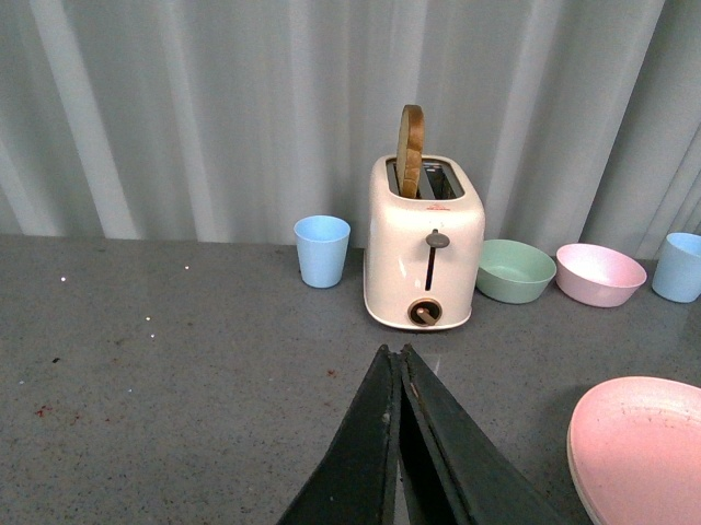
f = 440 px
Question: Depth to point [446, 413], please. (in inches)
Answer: 2.9in.

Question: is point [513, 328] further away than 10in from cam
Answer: Yes.

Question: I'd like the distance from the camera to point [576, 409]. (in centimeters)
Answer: 40.2cm.

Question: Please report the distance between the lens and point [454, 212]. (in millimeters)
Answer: 466mm.

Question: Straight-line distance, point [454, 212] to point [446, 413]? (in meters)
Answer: 0.412m.

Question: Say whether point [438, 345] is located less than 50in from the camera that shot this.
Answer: Yes.

